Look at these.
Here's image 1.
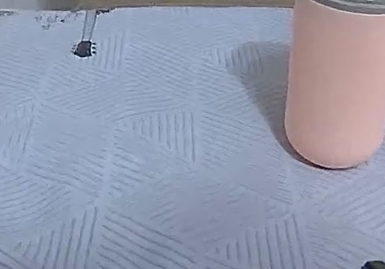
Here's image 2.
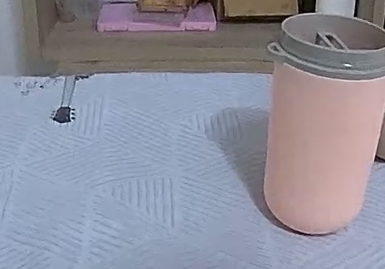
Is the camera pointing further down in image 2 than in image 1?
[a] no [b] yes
a
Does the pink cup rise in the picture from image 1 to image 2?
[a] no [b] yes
a
